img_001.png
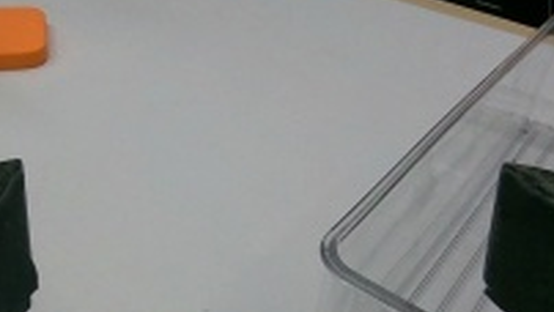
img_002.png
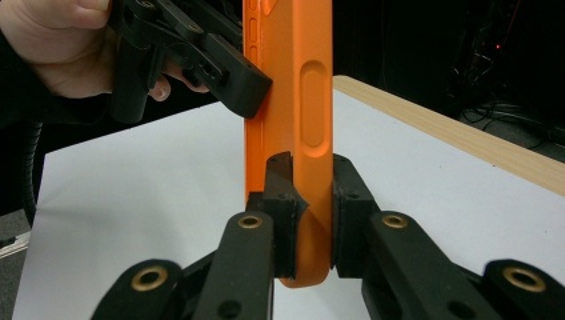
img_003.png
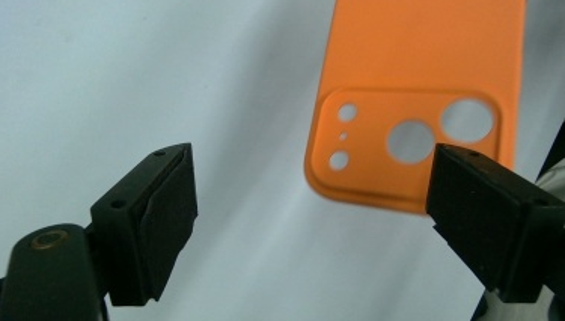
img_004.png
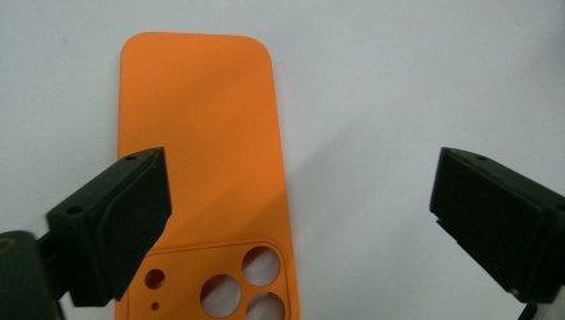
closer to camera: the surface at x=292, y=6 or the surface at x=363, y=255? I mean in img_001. the surface at x=363, y=255
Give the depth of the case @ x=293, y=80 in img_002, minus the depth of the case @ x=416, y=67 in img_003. -58 mm
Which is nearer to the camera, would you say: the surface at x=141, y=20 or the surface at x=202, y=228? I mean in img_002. the surface at x=141, y=20
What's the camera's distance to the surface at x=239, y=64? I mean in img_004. 154 mm
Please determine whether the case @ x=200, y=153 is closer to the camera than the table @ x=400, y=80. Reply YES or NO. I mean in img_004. YES
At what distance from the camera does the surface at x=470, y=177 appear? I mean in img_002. 329 mm
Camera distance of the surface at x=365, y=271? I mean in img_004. 154 mm
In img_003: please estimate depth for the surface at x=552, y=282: 66 mm
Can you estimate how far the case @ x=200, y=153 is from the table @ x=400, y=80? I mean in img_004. 137 mm
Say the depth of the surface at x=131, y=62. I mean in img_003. 230 mm
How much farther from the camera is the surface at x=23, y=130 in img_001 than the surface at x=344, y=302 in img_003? 53 mm
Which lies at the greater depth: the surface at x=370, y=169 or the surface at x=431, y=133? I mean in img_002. the surface at x=431, y=133
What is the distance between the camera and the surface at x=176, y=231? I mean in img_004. 127 mm
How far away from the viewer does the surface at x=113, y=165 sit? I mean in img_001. 271 mm
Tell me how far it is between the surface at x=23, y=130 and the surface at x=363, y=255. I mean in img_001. 201 mm
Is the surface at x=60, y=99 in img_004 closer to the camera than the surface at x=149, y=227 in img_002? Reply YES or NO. YES
